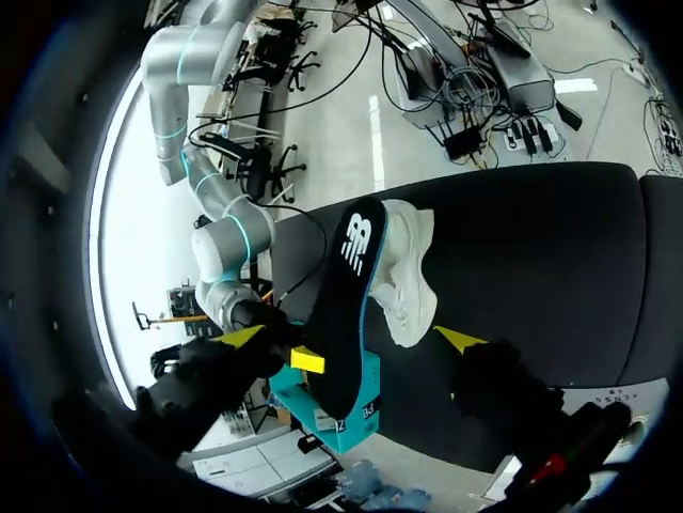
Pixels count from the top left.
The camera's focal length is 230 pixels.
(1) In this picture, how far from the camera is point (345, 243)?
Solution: about 23.3 cm
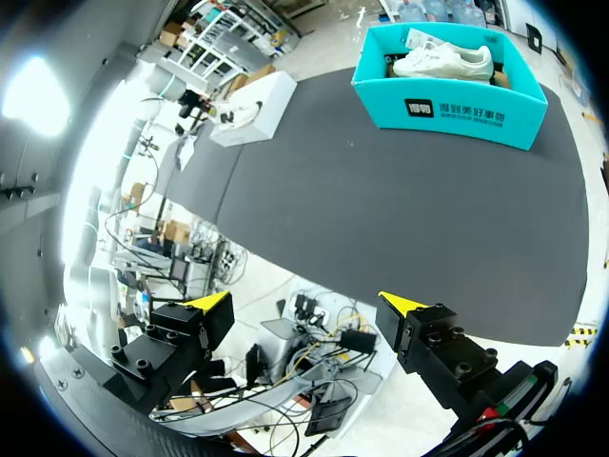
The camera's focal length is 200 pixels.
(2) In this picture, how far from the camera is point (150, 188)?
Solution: about 332.4 cm
